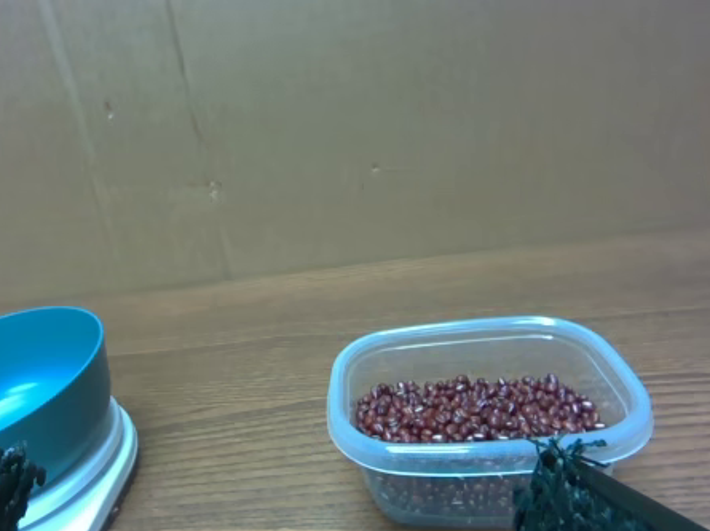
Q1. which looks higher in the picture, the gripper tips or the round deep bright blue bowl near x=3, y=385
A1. the round deep bright blue bowl near x=3, y=385

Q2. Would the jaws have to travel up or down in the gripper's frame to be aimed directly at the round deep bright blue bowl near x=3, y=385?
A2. down

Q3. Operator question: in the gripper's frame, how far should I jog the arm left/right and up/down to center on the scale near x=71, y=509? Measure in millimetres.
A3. 131 to the left / 189 down

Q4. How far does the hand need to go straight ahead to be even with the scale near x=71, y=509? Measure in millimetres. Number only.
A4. 160

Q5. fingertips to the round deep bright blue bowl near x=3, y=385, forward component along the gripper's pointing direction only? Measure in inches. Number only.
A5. 10.5

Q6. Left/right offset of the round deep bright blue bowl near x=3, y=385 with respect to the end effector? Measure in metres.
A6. 0.222 to the left

